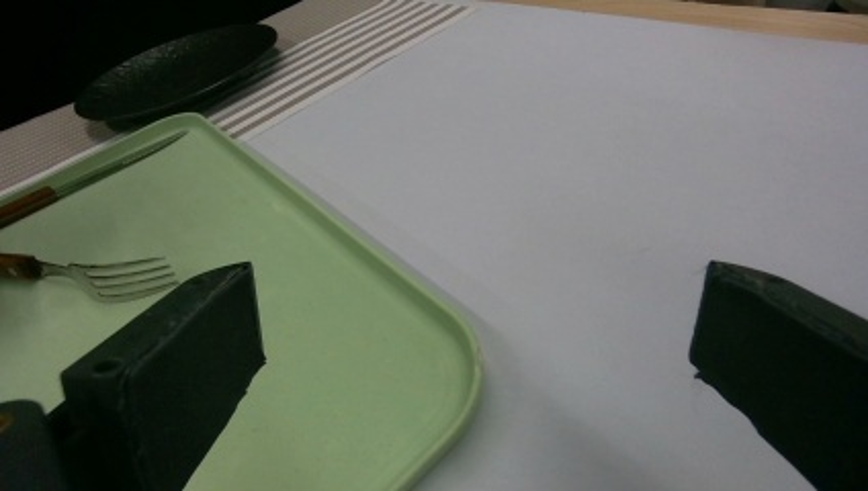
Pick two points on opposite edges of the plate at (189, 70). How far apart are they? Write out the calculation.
True span ≈ 19.4 cm
Edges: (76, 114), (274, 42)
Span in the image = √((274 - 76)² + (114 - 42)²) = 211 px
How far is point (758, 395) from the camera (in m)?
0.075
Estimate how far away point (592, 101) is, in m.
0.289
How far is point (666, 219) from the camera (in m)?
0.204
